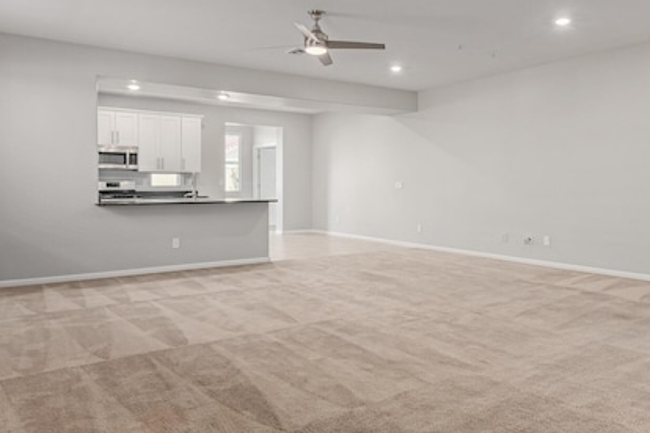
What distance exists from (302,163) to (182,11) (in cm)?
708

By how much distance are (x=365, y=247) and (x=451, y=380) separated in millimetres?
6478

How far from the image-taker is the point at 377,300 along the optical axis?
5.32 m

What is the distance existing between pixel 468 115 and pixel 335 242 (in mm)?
3602

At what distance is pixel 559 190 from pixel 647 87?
174 cm

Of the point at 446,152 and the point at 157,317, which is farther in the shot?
the point at 446,152

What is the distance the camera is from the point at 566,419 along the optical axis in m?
2.58

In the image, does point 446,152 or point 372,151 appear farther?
point 372,151

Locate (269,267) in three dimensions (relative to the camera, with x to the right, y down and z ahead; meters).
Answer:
(-0.74, 0.70, 7.50)

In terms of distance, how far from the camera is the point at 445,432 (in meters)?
2.50

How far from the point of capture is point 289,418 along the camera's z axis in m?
2.72

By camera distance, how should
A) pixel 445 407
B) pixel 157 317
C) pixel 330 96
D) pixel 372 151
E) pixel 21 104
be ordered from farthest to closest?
pixel 372 151
pixel 330 96
pixel 21 104
pixel 157 317
pixel 445 407

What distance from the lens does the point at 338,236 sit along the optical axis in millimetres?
11453

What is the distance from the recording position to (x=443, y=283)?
617 centimetres

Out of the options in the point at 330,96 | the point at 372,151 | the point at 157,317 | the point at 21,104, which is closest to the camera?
the point at 157,317

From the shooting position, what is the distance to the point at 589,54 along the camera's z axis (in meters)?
6.49

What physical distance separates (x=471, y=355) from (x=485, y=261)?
4.41 meters

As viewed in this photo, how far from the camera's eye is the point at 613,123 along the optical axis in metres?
6.33

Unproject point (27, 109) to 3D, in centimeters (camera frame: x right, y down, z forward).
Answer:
(-338, -125, 642)

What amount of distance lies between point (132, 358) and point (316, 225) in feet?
28.6

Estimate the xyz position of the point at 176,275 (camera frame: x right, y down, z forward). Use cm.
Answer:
(-185, 73, 699)

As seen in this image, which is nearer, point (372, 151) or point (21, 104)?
point (21, 104)

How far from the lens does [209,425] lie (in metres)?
2.67
